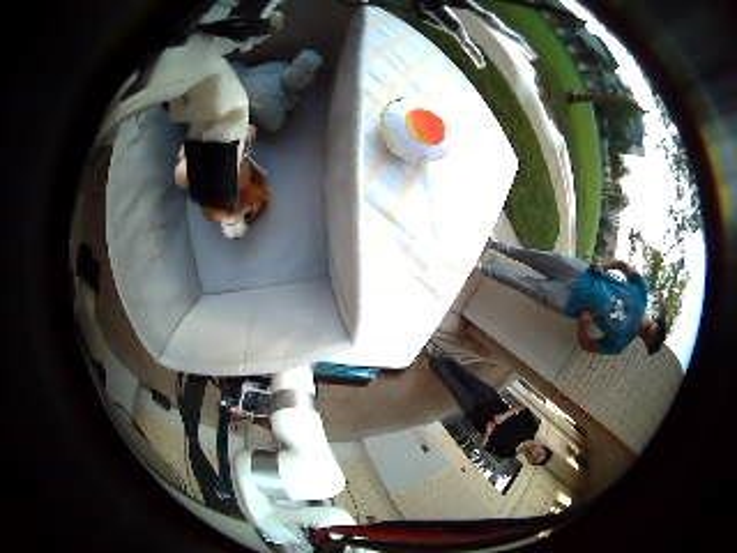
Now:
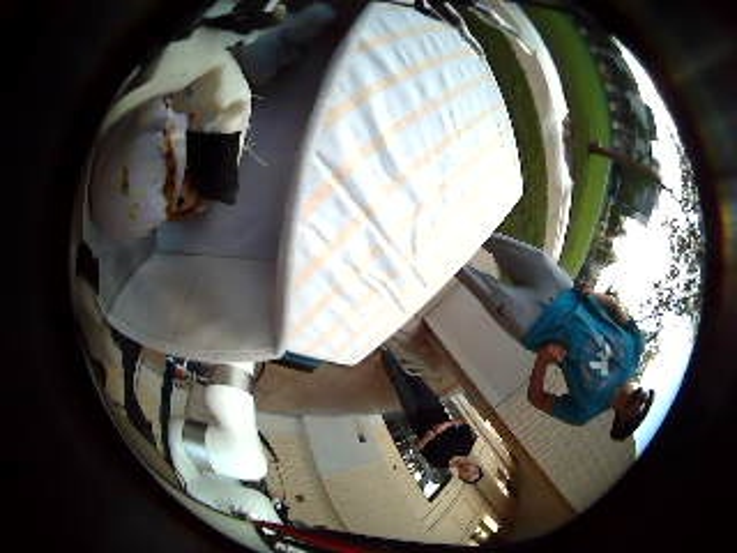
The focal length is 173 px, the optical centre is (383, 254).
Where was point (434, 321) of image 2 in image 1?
[472, 314]
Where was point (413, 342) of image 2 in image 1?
[457, 339]
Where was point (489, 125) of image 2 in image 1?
[468, 112]
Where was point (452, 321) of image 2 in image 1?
[489, 308]
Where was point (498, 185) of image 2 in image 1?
[493, 162]
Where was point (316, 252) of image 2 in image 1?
hidden
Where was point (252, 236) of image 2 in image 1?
[297, 259]
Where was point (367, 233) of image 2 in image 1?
[394, 235]
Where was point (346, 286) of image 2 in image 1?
[387, 287]
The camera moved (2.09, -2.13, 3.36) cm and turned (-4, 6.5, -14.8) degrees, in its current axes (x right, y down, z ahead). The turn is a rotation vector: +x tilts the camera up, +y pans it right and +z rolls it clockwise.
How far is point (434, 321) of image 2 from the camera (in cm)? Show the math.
In image 1: (472, 314)
Lens distortion: too large to triangulate
Estimated depth ~ 177.0 cm
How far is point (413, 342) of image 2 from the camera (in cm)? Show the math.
In image 1: (457, 339)
Lens distortion: too large to triangulate
Estimated depth ~ 204.6 cm
